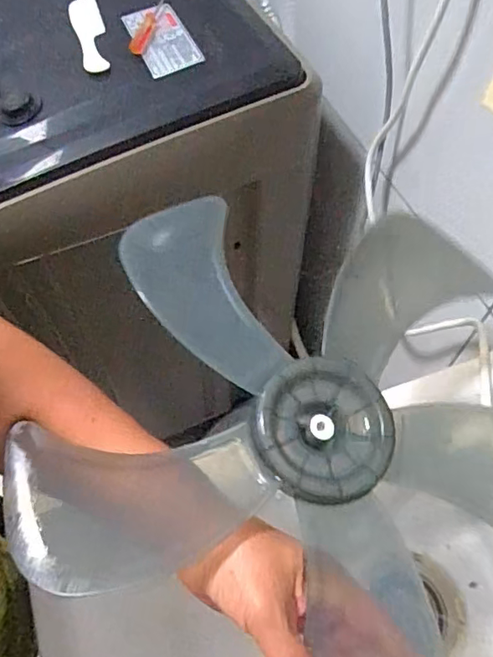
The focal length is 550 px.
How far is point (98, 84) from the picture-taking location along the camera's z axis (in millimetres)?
579

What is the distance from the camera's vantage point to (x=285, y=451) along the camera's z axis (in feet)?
1.159

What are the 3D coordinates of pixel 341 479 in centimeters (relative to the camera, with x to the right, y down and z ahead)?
(5.5, 8.8, 34.5)

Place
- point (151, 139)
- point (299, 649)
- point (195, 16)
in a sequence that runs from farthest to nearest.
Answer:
point (195, 16), point (151, 139), point (299, 649)

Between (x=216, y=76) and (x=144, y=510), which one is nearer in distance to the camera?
(x=144, y=510)

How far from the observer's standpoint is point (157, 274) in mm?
385

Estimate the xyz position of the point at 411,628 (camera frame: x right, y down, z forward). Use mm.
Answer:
(87, 161, 326)

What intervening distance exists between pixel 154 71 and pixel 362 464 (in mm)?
464

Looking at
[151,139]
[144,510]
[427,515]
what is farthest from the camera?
[427,515]

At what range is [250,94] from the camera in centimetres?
56.4

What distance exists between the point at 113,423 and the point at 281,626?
0.482 feet

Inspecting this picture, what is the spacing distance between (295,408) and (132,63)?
43.9cm

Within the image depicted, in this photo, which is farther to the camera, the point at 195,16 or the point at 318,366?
the point at 195,16

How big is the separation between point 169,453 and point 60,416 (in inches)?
2.84

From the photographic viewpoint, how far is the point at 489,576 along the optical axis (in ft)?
2.198

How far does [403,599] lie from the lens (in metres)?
0.330

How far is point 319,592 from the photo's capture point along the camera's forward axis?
34.0cm

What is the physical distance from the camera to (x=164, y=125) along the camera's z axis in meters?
0.549

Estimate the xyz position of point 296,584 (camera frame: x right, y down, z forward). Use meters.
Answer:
(0.027, 0.143, 0.331)

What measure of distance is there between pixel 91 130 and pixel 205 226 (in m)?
0.234

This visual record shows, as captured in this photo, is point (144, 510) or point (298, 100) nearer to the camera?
point (144, 510)

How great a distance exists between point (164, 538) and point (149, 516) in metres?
0.016

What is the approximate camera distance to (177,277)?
389mm
